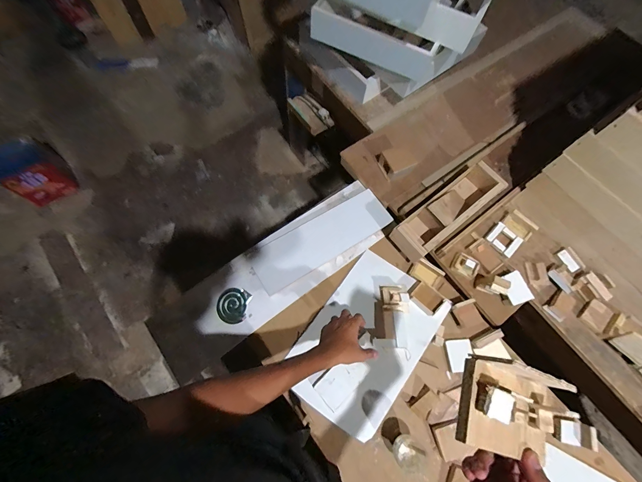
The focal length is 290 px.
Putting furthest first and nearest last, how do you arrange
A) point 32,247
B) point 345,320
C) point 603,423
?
point 32,247 > point 603,423 > point 345,320

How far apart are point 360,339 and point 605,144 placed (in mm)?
706

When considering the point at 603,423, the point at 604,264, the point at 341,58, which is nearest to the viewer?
the point at 604,264

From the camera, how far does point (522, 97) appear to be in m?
1.016

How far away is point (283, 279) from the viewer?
784 mm

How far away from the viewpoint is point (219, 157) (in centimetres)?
180.3

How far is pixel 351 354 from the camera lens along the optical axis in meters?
0.561

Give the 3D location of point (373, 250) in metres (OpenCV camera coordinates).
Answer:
(0.152, 0.027, 0.832)

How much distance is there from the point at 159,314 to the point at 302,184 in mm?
1088

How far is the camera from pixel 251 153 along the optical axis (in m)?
1.787

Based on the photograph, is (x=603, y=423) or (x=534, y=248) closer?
(x=534, y=248)

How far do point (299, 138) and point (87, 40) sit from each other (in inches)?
53.30

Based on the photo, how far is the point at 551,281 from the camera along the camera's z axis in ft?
2.604

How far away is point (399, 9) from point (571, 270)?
0.839m

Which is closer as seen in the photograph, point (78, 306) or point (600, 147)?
point (600, 147)

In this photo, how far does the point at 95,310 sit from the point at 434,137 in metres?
1.766

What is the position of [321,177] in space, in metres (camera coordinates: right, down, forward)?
(0.001, -0.354, 1.609)

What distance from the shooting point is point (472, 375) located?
0.304 meters

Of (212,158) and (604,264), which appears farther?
(212,158)

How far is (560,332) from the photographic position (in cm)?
74.8

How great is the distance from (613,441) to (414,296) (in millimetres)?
1515

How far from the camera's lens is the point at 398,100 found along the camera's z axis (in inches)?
40.51

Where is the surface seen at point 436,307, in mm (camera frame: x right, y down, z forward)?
(300, 173, 749)
